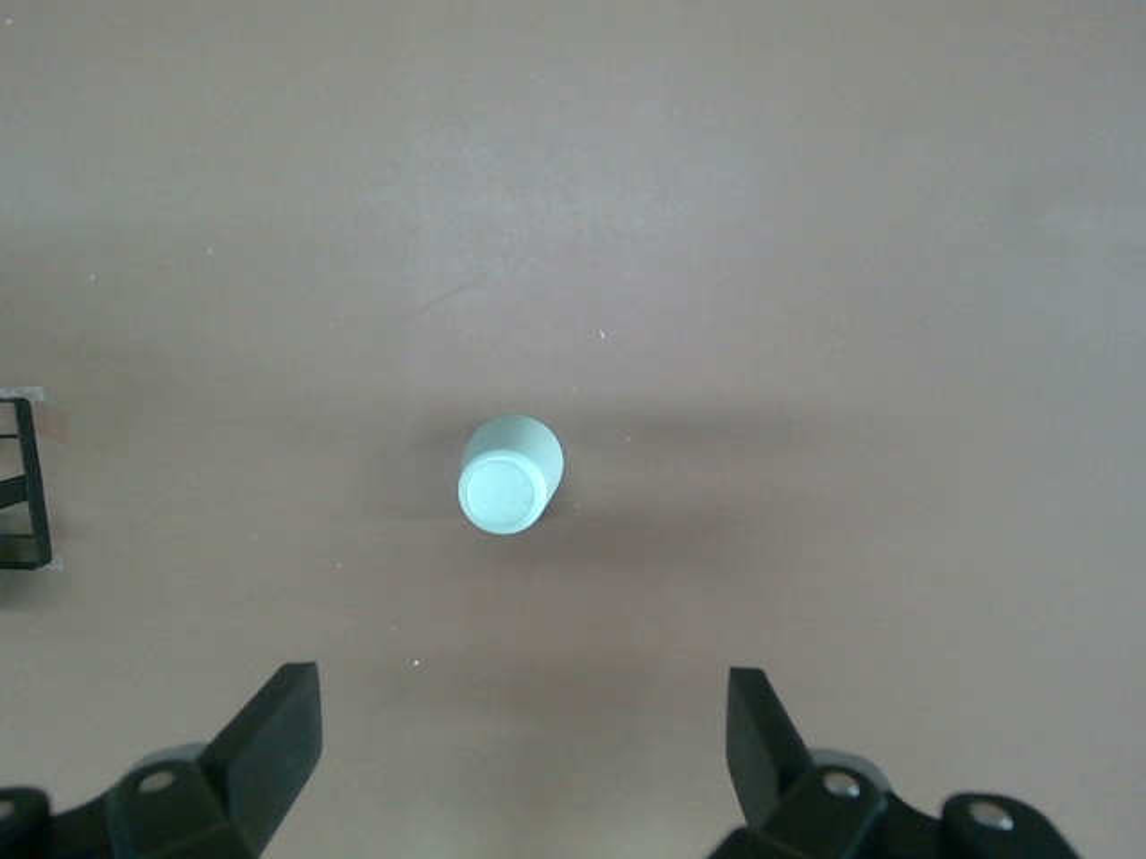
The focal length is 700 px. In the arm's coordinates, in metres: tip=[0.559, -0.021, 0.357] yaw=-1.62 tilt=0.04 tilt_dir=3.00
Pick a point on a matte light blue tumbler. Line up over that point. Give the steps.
Matte light blue tumbler: pixel (511, 460)
Where the gripper would land: (559, 439)
Offset right in the picture ≈ -0.029 m
Offset up in the picture ≈ 0.001 m
Picture right, in the arm's axes = (cos(yaw), sin(yaw)) = (cos(-1.62), sin(-1.62)) = (-0.049, -0.999)
Picture up, in the arm's axes = (-sin(yaw), cos(yaw)) = (0.999, -0.049)
Move = offset right × picture right + offset up × picture up = -0.029 × (-0.049, -0.999) + 0.001 × (0.999, -0.049) = (0.002, 0.029) m
New position = tip + move = (0.559, -0.021) + (0.002, 0.029) = (0.561, 0.008) m
Distance to move = √(0.002² + 0.029²) = 0.029 m
Lined up to begin with (within 0.02 m)? 0.029 ≥ 0.02, so no
